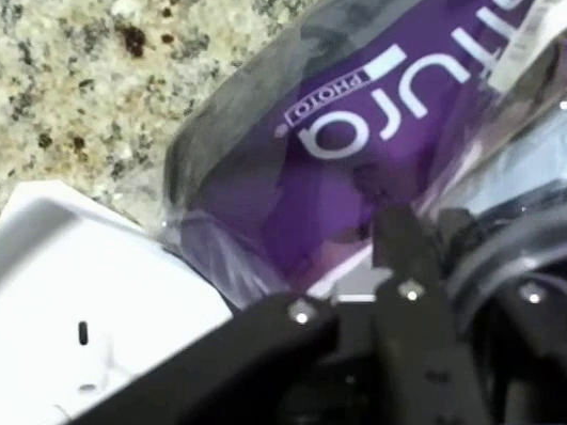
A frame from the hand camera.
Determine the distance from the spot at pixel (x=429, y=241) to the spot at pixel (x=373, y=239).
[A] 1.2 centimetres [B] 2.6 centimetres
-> A
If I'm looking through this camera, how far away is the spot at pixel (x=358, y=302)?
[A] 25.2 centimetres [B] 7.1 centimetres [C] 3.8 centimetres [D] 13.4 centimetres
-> D
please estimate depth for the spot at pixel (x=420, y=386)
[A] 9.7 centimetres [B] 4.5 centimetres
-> A
